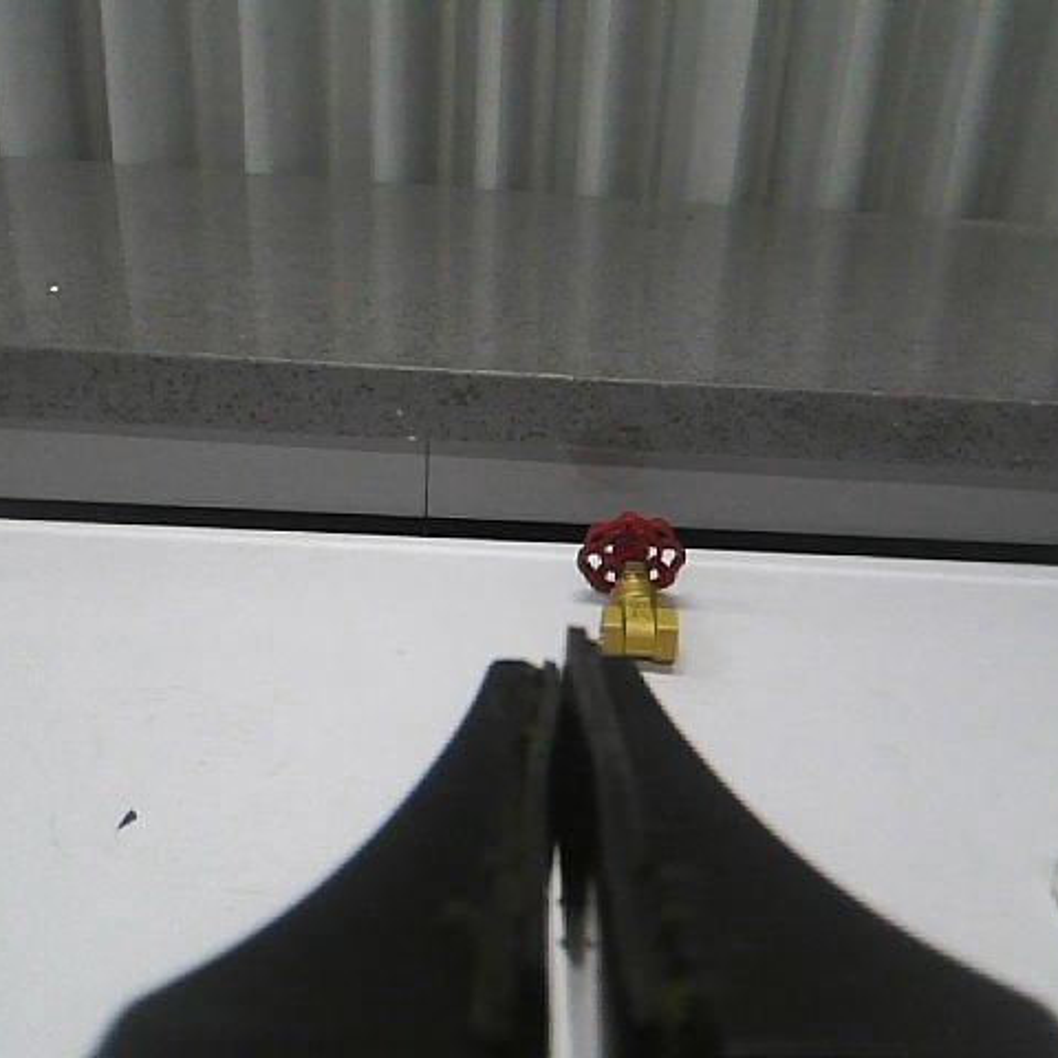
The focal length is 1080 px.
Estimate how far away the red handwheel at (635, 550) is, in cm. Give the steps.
Actual size ≈ 5.0 cm
Endpoints: (580, 553), (683, 549)
Size in the image = √((683 - 580)² + (553 - 549)²) = 103 px
Distance = focal length · actual size / size in the image = 1080 · 5.0 / 103 = 52.4 cm
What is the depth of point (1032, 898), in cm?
36.8
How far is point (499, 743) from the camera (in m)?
0.101
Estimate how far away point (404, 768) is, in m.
0.414
